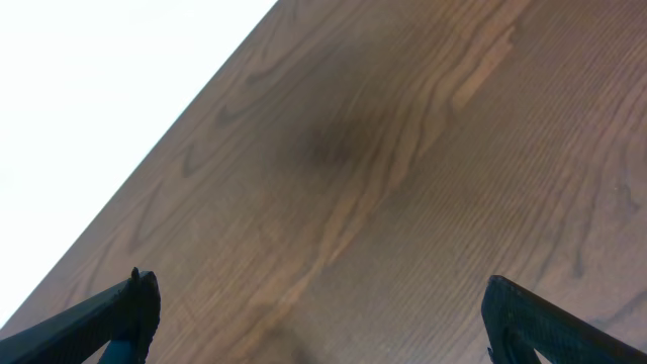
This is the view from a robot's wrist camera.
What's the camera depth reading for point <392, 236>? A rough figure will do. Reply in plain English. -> Close to 353mm.
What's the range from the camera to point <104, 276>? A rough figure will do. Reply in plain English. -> 483mm or so.
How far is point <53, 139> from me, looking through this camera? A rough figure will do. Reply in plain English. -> Depth: 420mm.
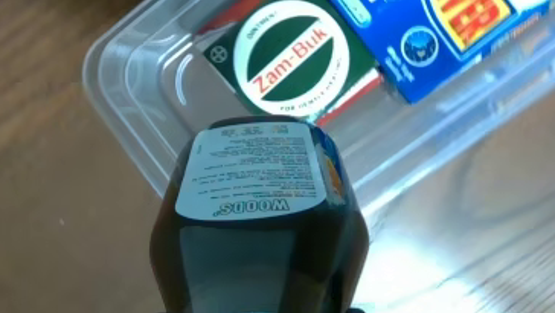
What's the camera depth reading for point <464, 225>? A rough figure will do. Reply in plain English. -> Close to 329mm.
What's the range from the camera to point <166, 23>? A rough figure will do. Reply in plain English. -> 235mm or so.
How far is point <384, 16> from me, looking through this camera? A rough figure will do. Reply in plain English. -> Depth: 277mm.
